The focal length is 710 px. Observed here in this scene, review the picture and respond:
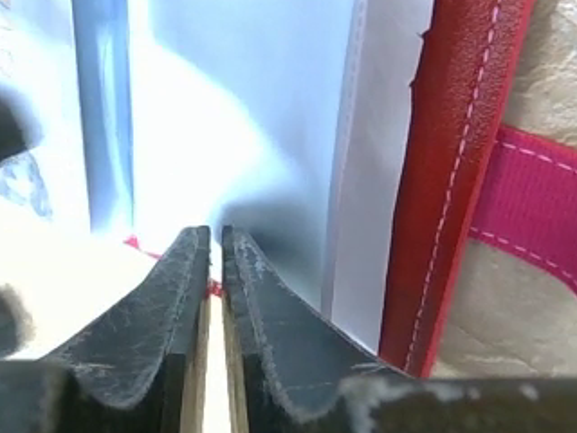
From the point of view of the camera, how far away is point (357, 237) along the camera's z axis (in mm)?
128

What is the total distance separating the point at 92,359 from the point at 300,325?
0.027m

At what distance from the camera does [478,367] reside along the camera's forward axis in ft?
0.450

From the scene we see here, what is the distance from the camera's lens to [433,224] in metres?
0.119

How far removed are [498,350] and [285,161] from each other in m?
0.051

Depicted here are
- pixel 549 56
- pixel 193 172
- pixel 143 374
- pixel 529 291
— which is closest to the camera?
pixel 143 374

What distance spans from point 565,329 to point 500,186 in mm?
28

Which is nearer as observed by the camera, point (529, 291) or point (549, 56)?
point (549, 56)

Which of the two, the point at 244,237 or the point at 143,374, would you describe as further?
the point at 244,237

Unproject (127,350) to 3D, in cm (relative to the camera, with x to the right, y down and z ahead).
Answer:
(-1.9, 1.6, 8.3)

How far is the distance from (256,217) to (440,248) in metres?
0.037

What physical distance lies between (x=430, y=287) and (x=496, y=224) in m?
0.017

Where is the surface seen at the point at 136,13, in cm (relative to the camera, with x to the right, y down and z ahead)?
(-2.9, -3.8, 13.0)

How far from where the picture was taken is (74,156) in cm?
15.0

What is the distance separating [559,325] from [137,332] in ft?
0.236

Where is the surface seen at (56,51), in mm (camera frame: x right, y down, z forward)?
(-46, -33, 136)

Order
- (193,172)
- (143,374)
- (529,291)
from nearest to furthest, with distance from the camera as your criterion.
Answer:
(143,374) → (529,291) → (193,172)

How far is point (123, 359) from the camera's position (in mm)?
80

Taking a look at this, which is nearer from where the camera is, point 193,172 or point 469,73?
point 469,73

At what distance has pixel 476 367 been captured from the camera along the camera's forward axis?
13.7cm

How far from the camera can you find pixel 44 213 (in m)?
0.168

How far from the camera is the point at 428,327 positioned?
13.1 centimetres

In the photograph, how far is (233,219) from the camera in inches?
5.65
